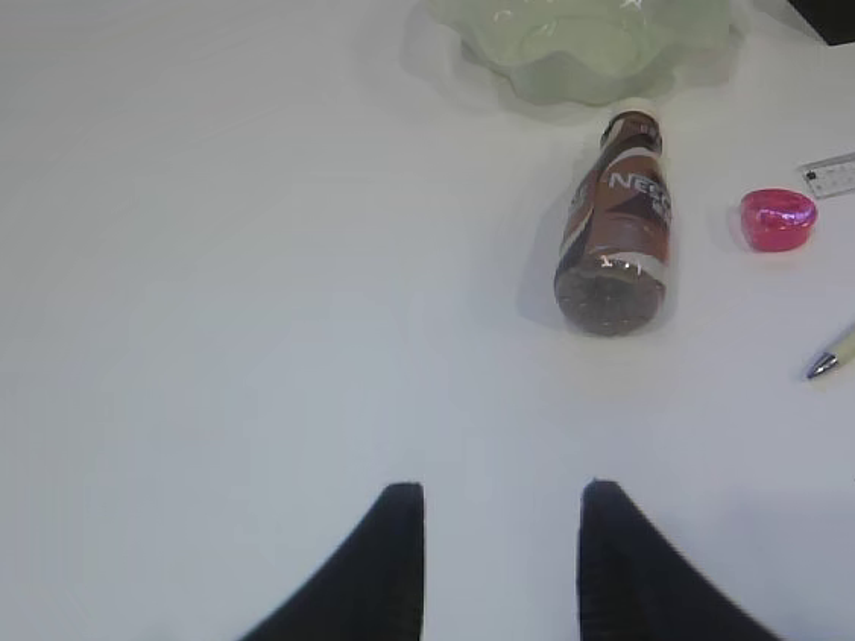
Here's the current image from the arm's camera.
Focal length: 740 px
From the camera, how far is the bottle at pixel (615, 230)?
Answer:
0.380m
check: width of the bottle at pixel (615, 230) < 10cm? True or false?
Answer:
true
